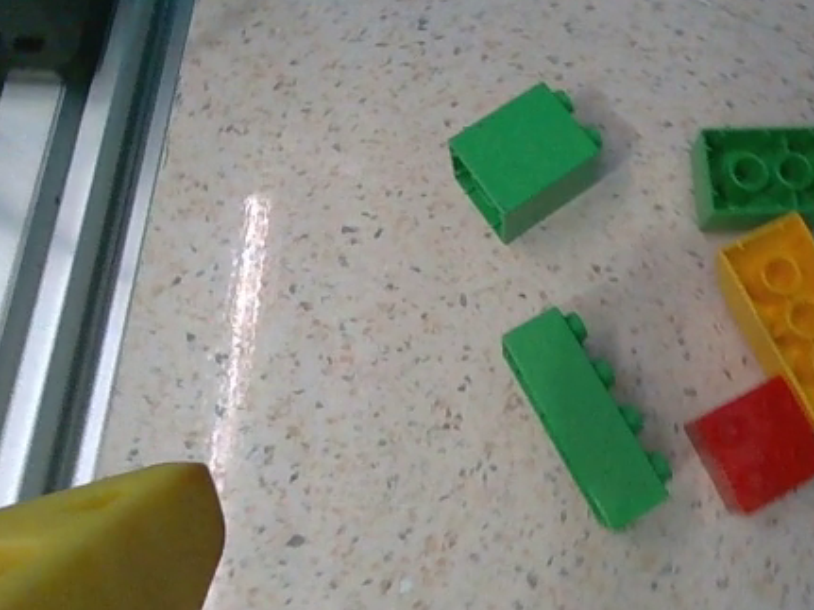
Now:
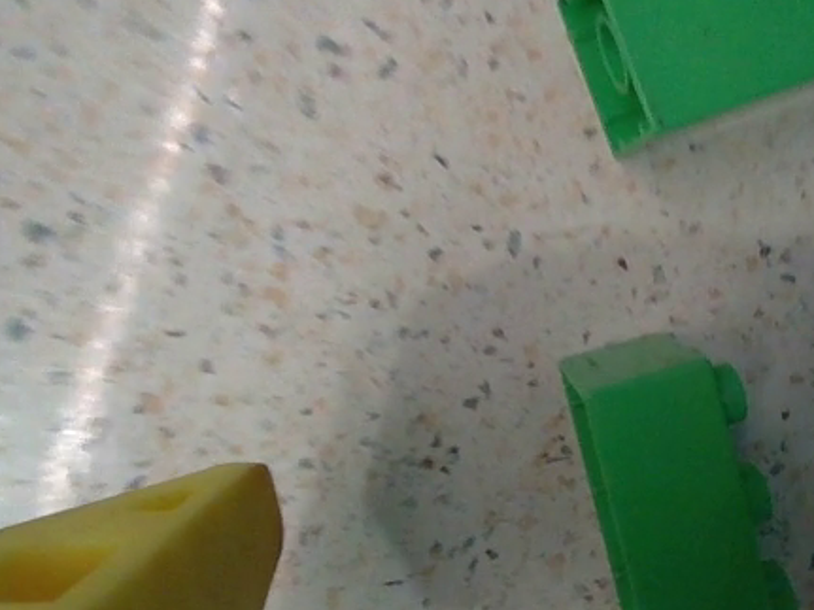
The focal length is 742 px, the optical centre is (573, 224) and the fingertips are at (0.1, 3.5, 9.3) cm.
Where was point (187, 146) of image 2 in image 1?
[288, 296]
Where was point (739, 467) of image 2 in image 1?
[589, 359]
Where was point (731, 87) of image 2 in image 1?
[533, 186]
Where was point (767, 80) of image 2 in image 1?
[549, 179]
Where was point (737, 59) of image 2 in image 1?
[533, 174]
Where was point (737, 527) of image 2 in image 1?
[600, 392]
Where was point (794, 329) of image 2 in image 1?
[625, 305]
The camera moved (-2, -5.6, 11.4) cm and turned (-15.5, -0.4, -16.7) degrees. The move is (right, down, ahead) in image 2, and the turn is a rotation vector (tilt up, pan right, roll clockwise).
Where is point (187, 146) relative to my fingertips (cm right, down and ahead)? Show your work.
In image 1: (288, 296)
Lens distortion: small
Without the rotation = (288, 296) rotated by (15.5, 0.4, 16.7) degrees = (307, 10)
Shift in y = 10 - 146 = -136 px
Pixels from centre = 10 - 224 = -214 px
Depth = (focal length * move down - pixels from centre * move ahead) / shift = (742 * (-5.6) - (-214) * 11.4) / (-136) = (-4155.2 - (-2439.6)) / (-136) = -1715.6 / (-136) = 12.6 cm
Right of the camera = (x - centre x) * depth / focal length = (187 - 573) * 12.6 / 742 = -6.6 cm
Down from the camera = (y - centre y) * depth / focal length = (146 - 224) * 12.6 / 742 = -1.3 cm
Offset = (right, down, depth) - fingertips = (-6.6, -1.3, 12.6) - (0.1, 3.5, 9.3) = (-6.7, -4.8, 3.3) cm
Between the fingers? no
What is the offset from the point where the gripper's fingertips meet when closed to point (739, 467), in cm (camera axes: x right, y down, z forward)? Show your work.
In image 1: (589, 359)
Lens distortion: small
Without the rotation = (589, 359) rotated by (15.5, 0.4, 16.7) degrees = (584, 159)
Shift in y = 159 - 467 = -308 px
Pixels from centre = 159 - 224 = -65 px
Depth = (focal length * move down - pixels from centre * move ahead) / shift = (742 * (-5.6) - (-65) * 11.4) / (-308) = (-4155.2 - (-741)) / (-308) = -3414.2 / (-308) = 11.1 cm
Right of the camera = (x - centre x) * depth / focal length = (739 - 573) * 11.1 / 742 = 2.5 cm
Down from the camera = (y - centre y) * depth / focal length = (467 - 224) * 11.1 / 742 = 3.6 cm
Offset = (right, down, depth) - fingertips = (2.5, 3.6, 11.1) - (0.1, 3.5, 9.3) = (2.4, 0.1, 1.8) cm
Between the fingers? no
